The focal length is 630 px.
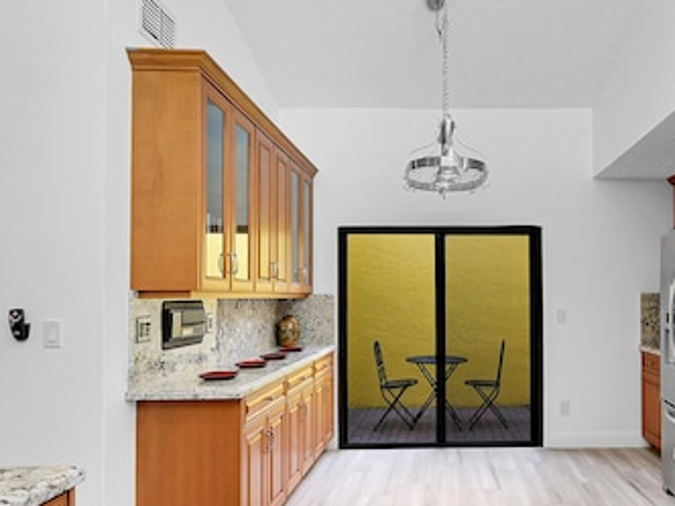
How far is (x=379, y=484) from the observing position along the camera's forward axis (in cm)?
449

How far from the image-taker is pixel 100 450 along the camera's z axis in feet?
9.37

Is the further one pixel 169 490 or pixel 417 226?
pixel 417 226

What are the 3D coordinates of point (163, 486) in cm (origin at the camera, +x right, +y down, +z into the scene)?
(-78, 109, 310)

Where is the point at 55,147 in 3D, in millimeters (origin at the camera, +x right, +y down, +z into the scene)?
(-1156, -438, 2997)

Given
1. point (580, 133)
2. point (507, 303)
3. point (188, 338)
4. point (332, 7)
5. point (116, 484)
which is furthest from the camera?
point (507, 303)

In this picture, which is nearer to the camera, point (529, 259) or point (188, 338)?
point (188, 338)

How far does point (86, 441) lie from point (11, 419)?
339 mm

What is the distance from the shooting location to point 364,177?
5.76m

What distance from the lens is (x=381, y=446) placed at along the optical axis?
18.3ft

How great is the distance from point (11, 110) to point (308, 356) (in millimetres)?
2442

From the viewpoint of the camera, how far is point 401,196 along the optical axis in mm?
5688

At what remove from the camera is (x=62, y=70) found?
9.89 feet

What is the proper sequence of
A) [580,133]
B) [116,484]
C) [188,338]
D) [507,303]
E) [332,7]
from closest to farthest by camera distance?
[116,484] < [188,338] < [332,7] < [580,133] < [507,303]

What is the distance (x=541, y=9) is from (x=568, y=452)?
11.7 feet

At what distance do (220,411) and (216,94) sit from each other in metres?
1.58

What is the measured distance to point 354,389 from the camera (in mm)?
7122

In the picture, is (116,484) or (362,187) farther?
(362,187)

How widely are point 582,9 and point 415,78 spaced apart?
4.75 ft

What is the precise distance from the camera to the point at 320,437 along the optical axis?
197 inches

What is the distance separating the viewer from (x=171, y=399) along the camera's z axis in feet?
10.1

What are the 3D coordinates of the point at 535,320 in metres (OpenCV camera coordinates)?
(1.78, 0.60, 5.45)

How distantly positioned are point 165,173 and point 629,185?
159 inches
